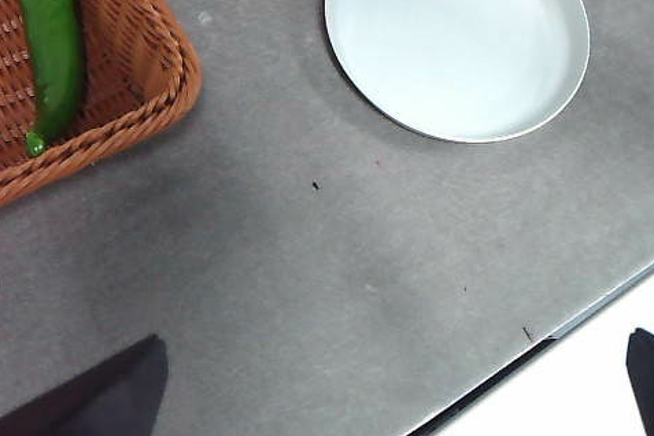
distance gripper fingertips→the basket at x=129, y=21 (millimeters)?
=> Approx. 302 millimeters.
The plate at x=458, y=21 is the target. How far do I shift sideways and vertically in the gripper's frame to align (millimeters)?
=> Right by 41 millimeters / up by 35 millimeters.
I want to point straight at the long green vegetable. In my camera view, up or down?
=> Up.
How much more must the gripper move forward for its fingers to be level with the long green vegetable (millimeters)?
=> Approx. 263 millimeters.
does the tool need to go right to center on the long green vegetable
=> No.
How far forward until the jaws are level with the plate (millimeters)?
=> Approx. 355 millimeters.
